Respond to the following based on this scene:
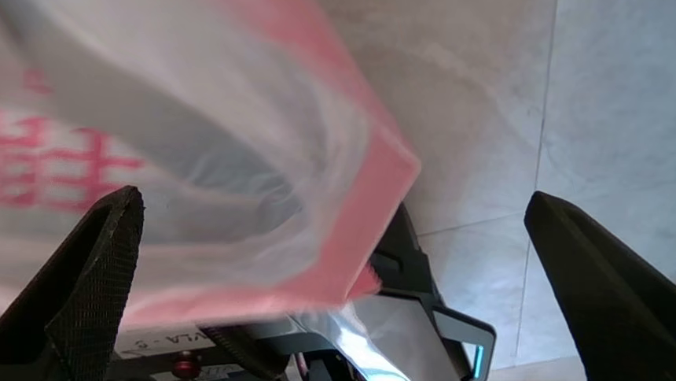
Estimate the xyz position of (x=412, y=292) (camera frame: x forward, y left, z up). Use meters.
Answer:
(0.457, -0.066, -0.092)

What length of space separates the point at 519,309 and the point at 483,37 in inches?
20.98

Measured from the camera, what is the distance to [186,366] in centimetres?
39.3

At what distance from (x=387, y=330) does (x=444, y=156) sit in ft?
0.84

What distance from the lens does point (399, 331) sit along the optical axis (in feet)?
1.50

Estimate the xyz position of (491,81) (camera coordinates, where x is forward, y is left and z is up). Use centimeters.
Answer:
(56.4, -16.2, 11.5)

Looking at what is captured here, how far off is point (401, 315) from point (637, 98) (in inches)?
15.11

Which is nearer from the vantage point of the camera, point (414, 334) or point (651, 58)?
point (414, 334)

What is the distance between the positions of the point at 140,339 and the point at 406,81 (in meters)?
0.37

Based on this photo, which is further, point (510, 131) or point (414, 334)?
point (510, 131)

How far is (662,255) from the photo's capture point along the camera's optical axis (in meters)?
0.82

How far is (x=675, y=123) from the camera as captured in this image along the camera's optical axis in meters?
0.64

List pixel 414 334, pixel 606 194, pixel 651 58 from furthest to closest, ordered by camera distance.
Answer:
pixel 606 194, pixel 651 58, pixel 414 334

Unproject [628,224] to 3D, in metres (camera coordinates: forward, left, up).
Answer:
(0.753, -0.414, -0.050)

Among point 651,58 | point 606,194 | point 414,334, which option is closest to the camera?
point 414,334

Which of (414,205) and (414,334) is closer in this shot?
(414,334)

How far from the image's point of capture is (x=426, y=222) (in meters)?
0.70

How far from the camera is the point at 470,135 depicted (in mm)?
609

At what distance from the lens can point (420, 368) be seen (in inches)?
19.49

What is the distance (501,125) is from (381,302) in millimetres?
282

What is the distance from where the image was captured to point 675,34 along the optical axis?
55.3cm

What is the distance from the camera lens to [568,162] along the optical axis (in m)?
0.66

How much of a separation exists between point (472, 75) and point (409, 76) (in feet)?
0.22
